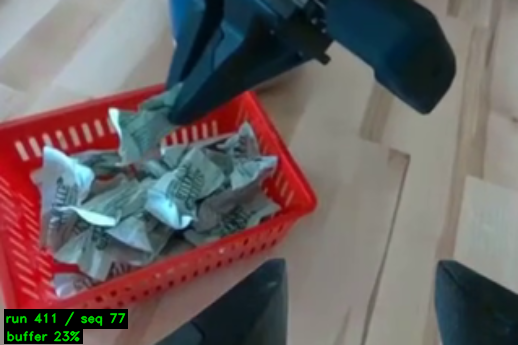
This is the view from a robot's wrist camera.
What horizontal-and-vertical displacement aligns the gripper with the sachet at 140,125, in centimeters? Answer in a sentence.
That's 9.2 cm left and 1.1 cm up.
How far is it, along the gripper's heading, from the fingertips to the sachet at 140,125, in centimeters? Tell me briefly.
Approx. 12.1 cm.
